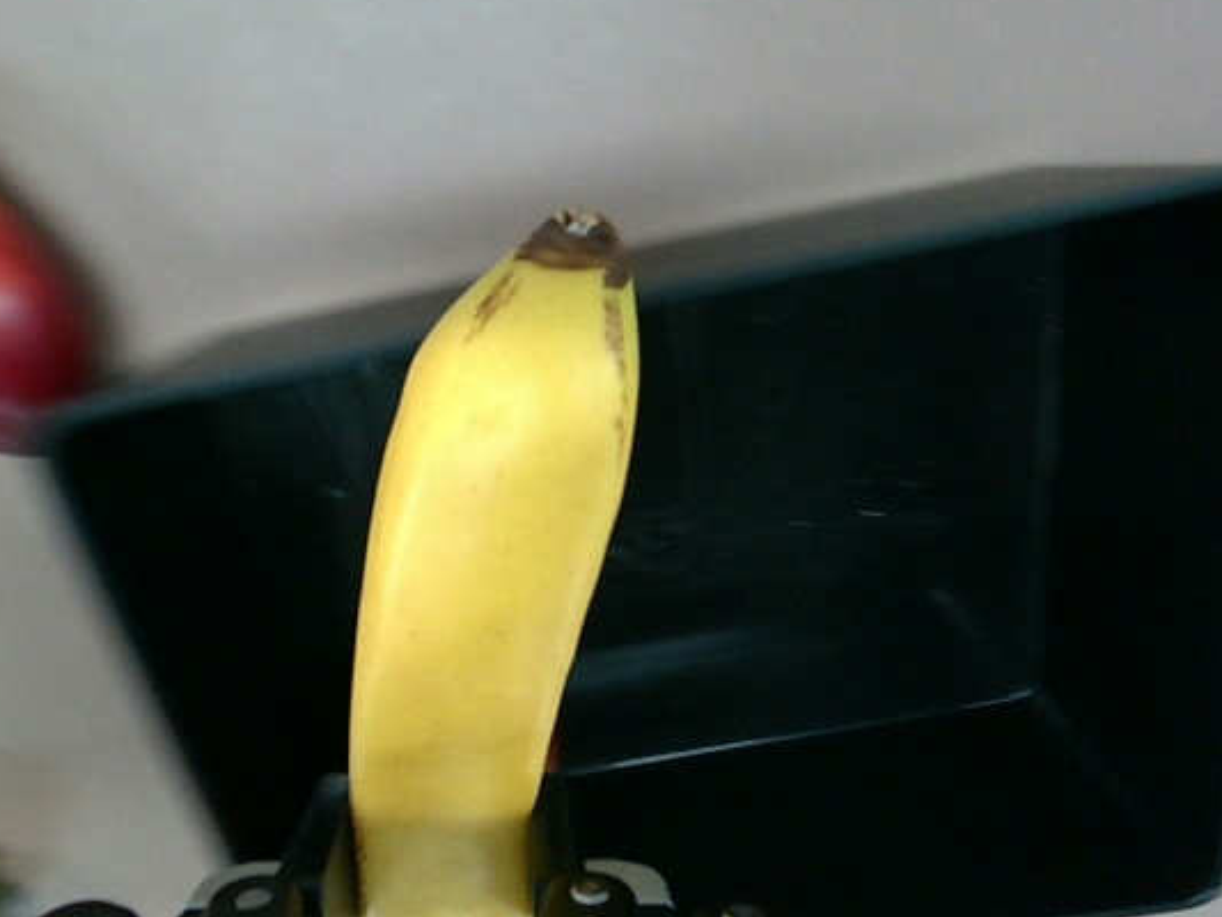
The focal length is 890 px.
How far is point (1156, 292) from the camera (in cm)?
27.1
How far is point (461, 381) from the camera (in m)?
0.12
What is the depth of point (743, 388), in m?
0.32
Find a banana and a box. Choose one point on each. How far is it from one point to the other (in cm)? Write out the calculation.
Banana: at (503, 473), depth ≈ 11.7 cm
Box: at (899, 679), depth ≈ 37.1 cm
Offset across the image ≈ 18.6 cm
Depth offset = 37.1 - 11.7 = 25.4 cm
Total distance = sqrt(offset across the image^2 + depth offset^2) = sqrt(18.6^2 + 25.4^2) = 31.5 cm
